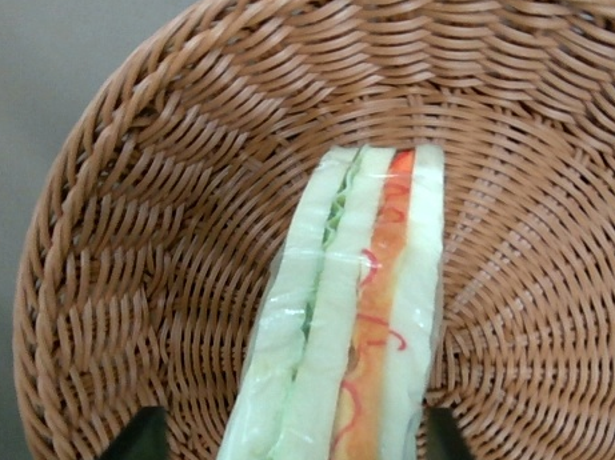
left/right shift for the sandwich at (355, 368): 0.016 meters to the right.
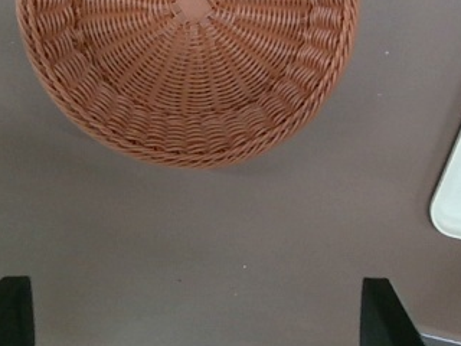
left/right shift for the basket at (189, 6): 0.035 meters to the left.
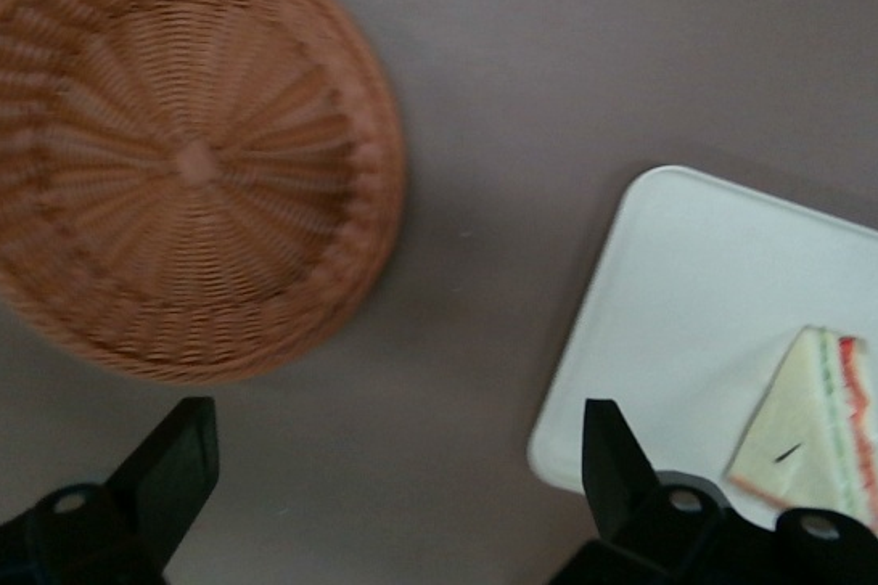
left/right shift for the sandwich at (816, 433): 0.265 meters to the right.
